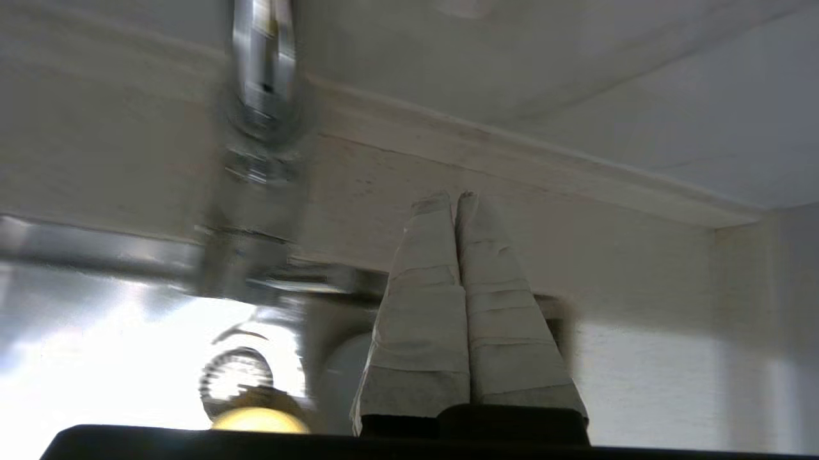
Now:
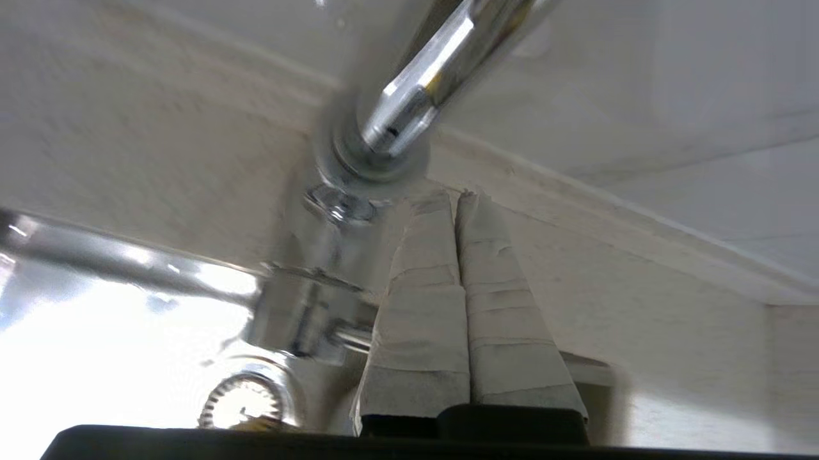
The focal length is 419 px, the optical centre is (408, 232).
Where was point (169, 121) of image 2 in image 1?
[108, 115]
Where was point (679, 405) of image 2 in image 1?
[626, 328]
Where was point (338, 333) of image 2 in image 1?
[266, 280]
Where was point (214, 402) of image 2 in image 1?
[209, 377]
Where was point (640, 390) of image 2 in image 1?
[587, 318]
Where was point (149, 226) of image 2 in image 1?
[102, 211]
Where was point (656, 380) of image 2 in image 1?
[601, 307]
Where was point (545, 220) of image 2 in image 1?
[478, 170]
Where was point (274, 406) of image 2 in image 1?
[265, 376]
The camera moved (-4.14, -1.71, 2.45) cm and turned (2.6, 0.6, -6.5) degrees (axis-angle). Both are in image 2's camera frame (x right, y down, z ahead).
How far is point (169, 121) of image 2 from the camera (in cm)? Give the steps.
In image 1: (108, 115)
Lens distortion: small
With the camera's turn undone = (108, 115) rotated by (-2.6, -0.6, 6.5) degrees = (119, 101)
Shift in x = 119 - 169 = -50 px
Pixels from centre = 119 - 408 = -289 px
Depth = (focal length * move right - pixels from centre * move ahead) / shift = (419 * (-4.14) - (-289) * 2.45) / (-50) = (-1734.66 - (-708.05)) / (-50) = -1026.61 / (-50) = 20.5 cm
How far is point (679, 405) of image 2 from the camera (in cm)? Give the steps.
In image 1: (626, 328)
Lens distortion: small
With the camera's turn undone = (626, 328) rotated by (-2.6, -0.6, 6.5) degrees = (610, 372)
Shift in x = 610 - 679 = -69 px
Pixels from centre = 610 - 408 = 202 px
Depth = (focal length * move right - pixels from centre * move ahead) / shift = (419 * (-4.14) - 202 * 2.45) / (-69) = (-1734.66 - 494.9) / (-69) = -2229.56 / (-69) = 32.3 cm
